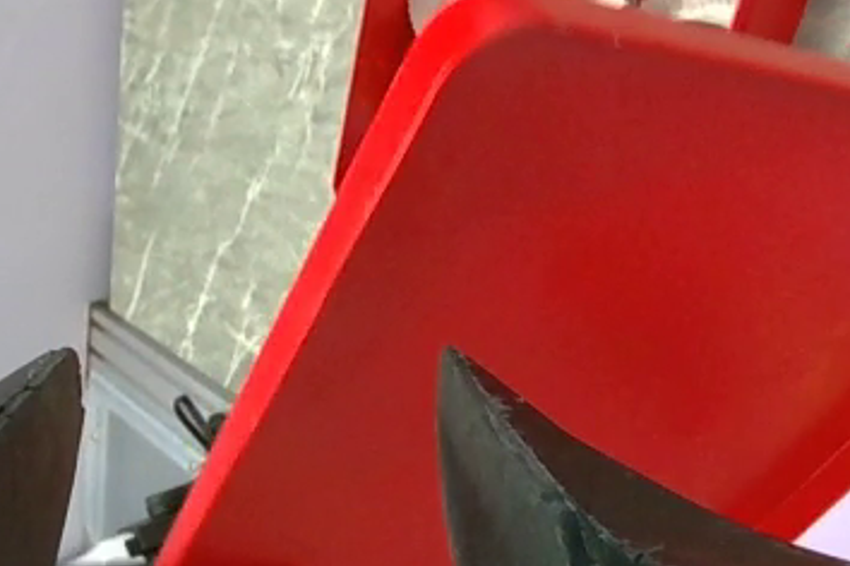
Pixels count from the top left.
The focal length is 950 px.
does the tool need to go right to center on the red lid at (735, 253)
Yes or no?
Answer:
yes
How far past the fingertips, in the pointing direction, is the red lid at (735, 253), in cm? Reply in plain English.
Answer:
Measured along the approach axis, the fingertips are short of the red lid at (735, 253) by 4.9cm.
